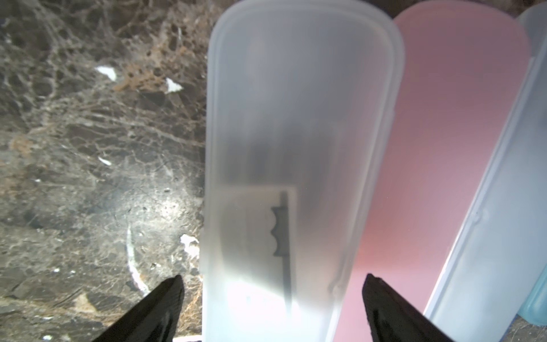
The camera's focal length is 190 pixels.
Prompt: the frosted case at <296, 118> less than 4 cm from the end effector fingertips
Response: no

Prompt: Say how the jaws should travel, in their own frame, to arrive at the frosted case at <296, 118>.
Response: 1.3 cm right, then 6.8 cm up, then 4.2 cm forward

